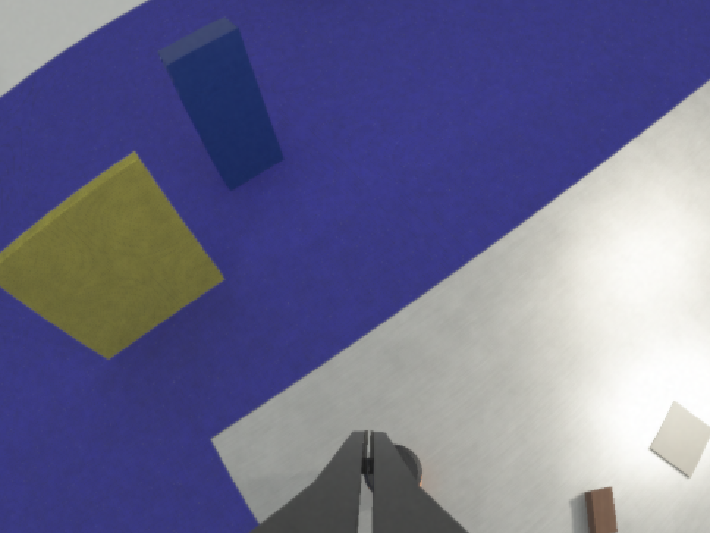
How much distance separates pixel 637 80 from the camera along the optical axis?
6.407 ft

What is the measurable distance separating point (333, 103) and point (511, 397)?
6.042 ft

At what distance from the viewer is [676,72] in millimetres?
1972

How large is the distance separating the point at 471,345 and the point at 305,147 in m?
1.554

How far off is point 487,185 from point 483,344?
49.68 inches

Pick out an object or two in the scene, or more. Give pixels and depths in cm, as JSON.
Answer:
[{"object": "tile", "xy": [681, 439], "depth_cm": 43.8}, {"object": "block", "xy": [600, 511], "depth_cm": 40.5}]

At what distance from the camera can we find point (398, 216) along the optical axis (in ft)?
5.477

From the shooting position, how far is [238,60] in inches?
56.42

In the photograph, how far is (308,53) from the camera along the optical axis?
2.341 m

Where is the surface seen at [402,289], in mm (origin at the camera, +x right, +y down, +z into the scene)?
(161, 79, 1511)

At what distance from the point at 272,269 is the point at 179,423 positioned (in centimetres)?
64.2

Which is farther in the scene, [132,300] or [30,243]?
[132,300]

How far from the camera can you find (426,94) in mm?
2019

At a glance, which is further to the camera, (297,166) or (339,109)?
(339,109)

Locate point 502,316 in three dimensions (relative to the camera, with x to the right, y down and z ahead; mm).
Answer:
(195, 66, 570)

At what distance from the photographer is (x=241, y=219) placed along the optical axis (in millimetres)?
1769

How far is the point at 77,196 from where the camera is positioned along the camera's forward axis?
1.039m
